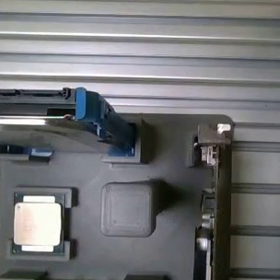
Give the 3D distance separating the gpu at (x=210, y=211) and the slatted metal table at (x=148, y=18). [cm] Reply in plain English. The distance of the gpu at (x=210, y=211) from the slatted metal table at (x=148, y=18) is about 20.4 cm.
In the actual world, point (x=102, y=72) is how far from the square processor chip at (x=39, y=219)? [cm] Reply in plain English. The Euclidean distance from point (x=102, y=72) to the square processor chip at (x=39, y=219) measures 14.9 cm.
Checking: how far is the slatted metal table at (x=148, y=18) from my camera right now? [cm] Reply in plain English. The depth of the slatted metal table at (x=148, y=18) is 36.3 cm.
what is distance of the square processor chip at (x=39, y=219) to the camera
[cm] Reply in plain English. The distance between the lens and the square processor chip at (x=39, y=219) is 33.4 cm.
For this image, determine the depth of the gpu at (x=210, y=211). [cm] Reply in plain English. The range from the camera to the gpu at (x=210, y=211) is 25.8 cm.
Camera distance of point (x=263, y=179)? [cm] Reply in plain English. The camera depth at point (x=263, y=179) is 32.8 cm.
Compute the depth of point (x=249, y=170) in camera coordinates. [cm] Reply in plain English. In this image, the depth of point (x=249, y=170) is roughly 33.1 cm.
